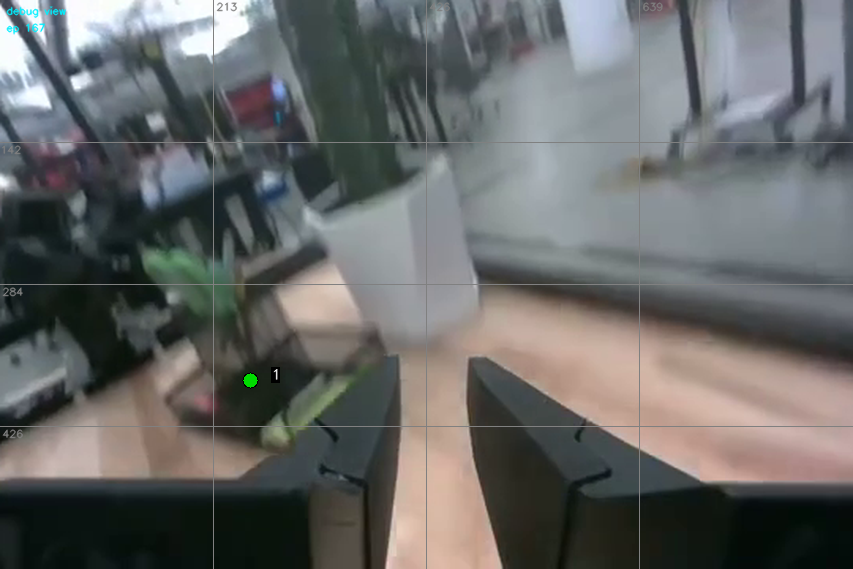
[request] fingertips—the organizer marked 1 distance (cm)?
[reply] 37.9 centimeters
